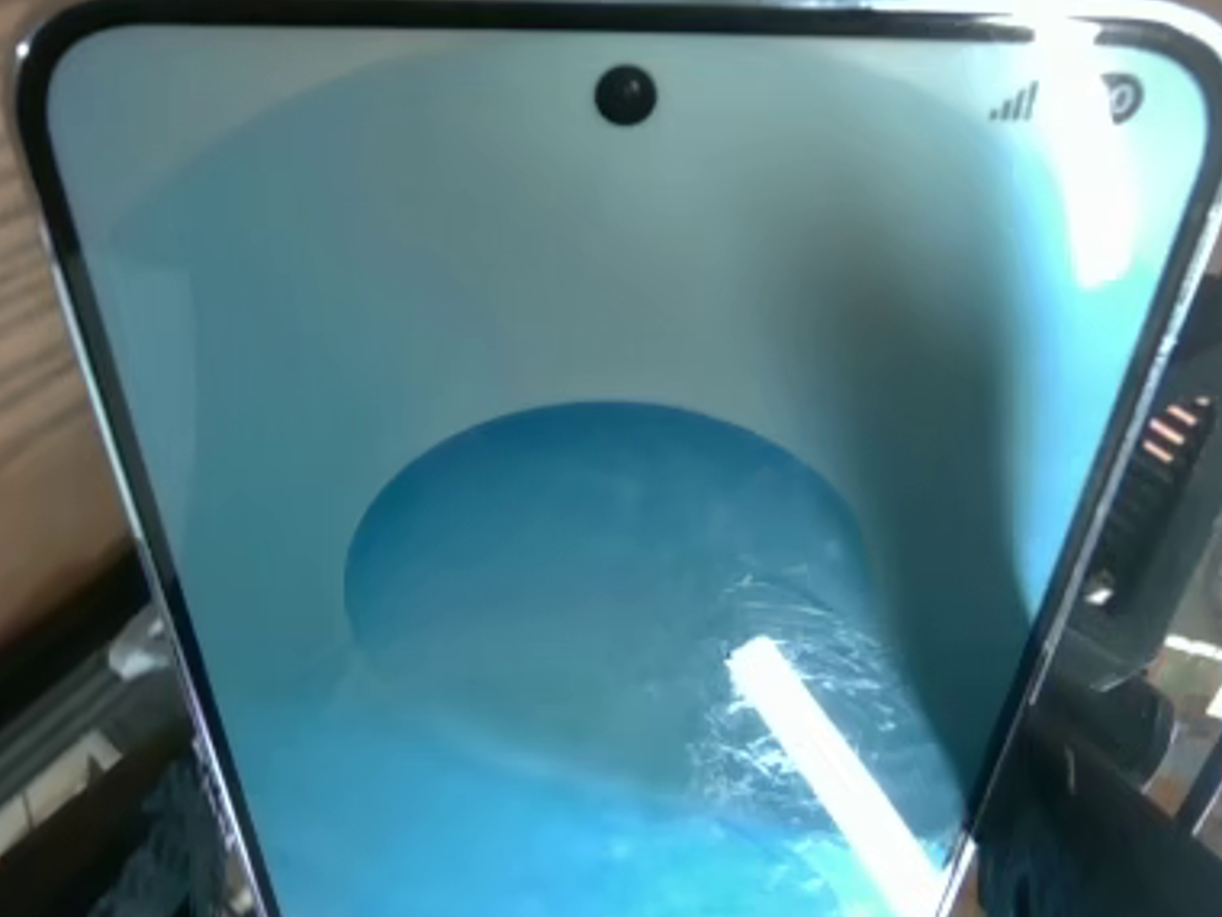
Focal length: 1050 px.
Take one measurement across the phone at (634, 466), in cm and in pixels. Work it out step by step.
Real span ≈ 7.0 cm
Opposite edges: (117, 466), (1114, 466)
Apparent span = 1114 - 117 = 997 px
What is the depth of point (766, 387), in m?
0.070
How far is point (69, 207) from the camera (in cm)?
6.3
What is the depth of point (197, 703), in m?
0.086
